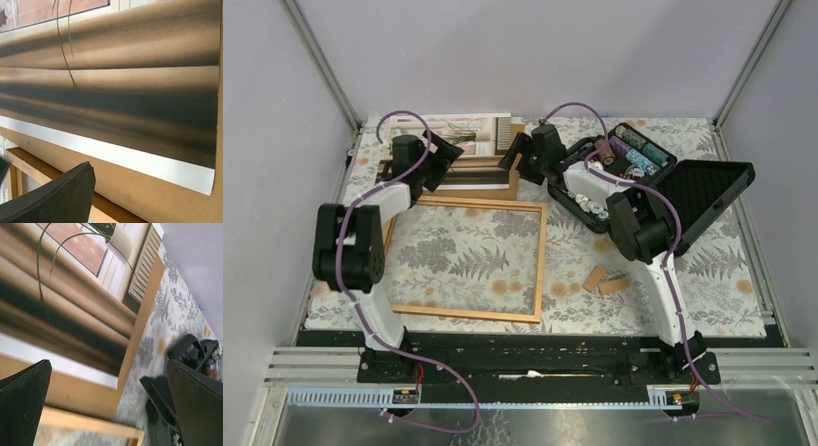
> Compute the depth of the surface at (30, 159) in camera coordinates. Use cm.
38.7
> Say the depth of the surface at (120, 81). Use cm.
24.6
> distance camera the surface at (132, 115)
Use cm.
23.8
> Would you say the surface at (61, 19) or the surface at (197, 86) is farther from the camera?
surface at (61, 19)
> please estimate depth for the surface at (122, 92)
Use cm.
24.5
